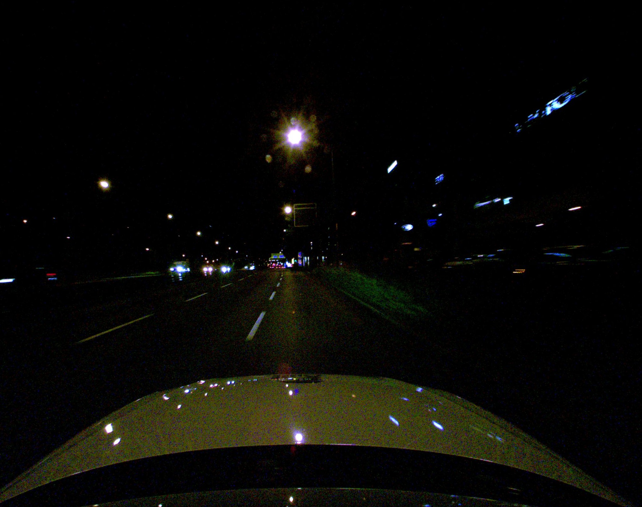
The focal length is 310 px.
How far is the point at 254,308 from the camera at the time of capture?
31.2 feet

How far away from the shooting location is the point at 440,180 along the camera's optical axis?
6.89 m

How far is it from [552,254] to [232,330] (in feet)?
42.2

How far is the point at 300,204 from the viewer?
32.8 meters

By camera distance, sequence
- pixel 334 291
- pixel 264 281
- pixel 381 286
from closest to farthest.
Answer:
pixel 381 286, pixel 334 291, pixel 264 281

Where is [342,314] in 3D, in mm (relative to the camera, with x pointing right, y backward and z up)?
(580, -8622, -1666)

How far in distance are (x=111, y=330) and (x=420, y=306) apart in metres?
6.77

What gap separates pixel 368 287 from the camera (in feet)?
36.3

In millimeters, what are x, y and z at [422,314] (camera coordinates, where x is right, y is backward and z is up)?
(2163, -6830, -1285)

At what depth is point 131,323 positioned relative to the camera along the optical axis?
23.3 feet

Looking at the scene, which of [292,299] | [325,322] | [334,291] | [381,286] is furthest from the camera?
[334,291]

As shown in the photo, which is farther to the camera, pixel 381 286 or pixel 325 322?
pixel 381 286

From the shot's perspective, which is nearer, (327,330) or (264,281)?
(327,330)

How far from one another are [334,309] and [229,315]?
3.08 m

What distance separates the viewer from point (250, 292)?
1446 centimetres

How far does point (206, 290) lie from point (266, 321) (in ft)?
29.5

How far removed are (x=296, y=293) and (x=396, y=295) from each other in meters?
6.39

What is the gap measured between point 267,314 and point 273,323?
1.17m

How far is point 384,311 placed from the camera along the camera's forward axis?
8.39 meters

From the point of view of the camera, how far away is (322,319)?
7.90 meters

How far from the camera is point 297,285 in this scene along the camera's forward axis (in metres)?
18.4

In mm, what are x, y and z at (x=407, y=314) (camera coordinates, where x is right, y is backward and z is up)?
(2028, -7508, -1421)

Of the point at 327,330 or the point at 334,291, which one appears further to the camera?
the point at 334,291
